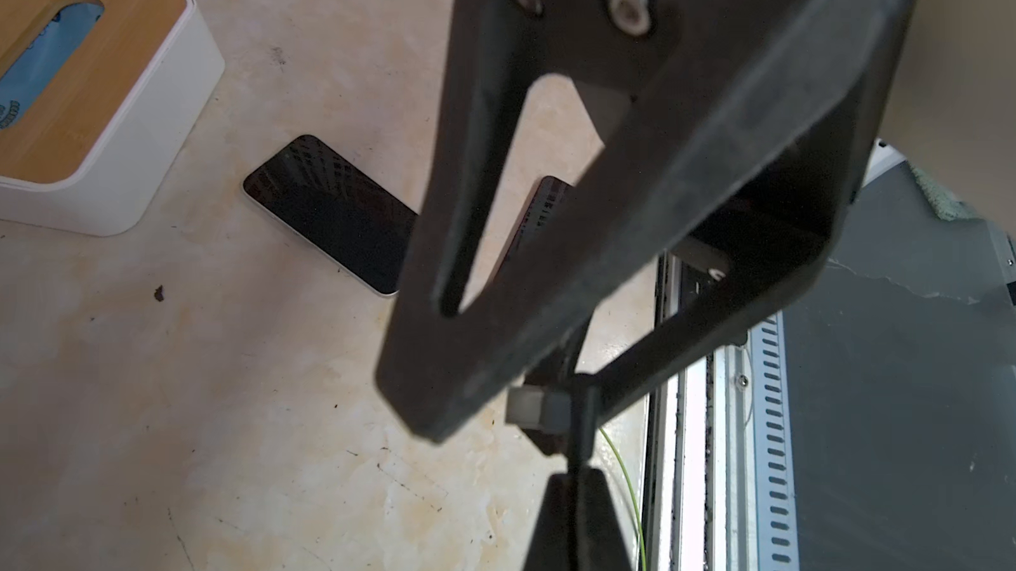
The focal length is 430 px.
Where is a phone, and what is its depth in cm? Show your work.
Pixel: (310, 188)
Edges: (313, 244), (366, 175)
Size in pixels = sqrt((366 - 313)**2 + (244 - 175)**2) = 87 px
Real size ~ 6.9 cm
Distance = focal length * real size / size in pixels = 430 * 6.9 / 87 = 34.1 cm
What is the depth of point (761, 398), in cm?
40.5
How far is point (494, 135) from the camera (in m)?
0.075
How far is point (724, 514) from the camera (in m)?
0.356
